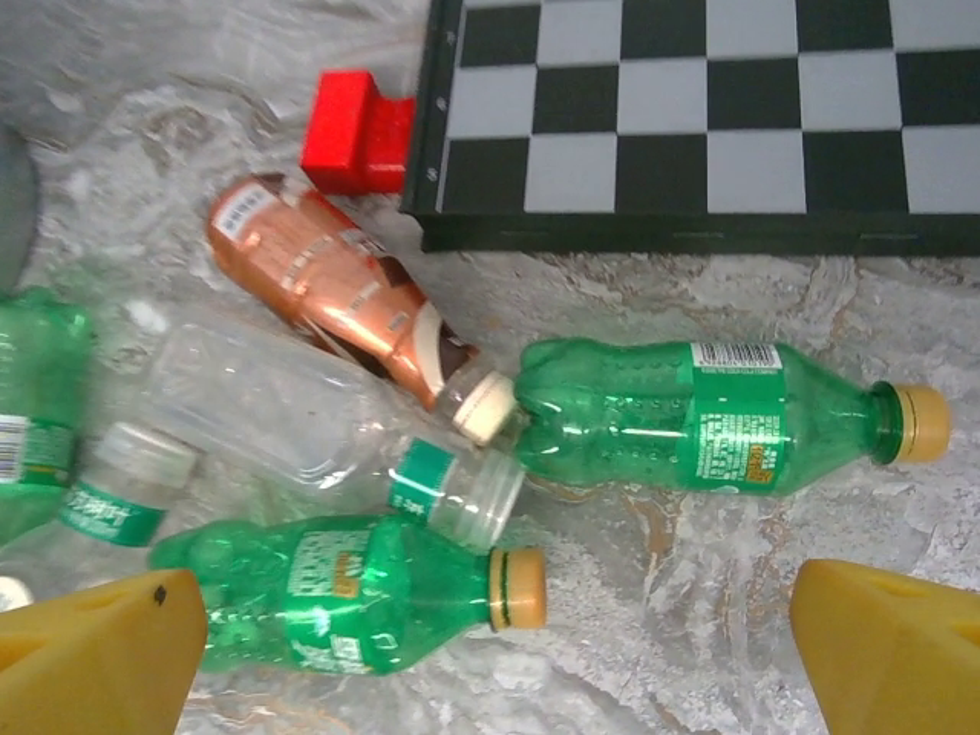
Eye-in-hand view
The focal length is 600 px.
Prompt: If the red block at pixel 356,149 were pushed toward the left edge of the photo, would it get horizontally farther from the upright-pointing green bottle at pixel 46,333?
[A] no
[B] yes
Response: [A] no

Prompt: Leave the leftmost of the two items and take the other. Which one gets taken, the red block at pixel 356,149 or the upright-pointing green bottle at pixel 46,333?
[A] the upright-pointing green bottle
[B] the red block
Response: [B] the red block

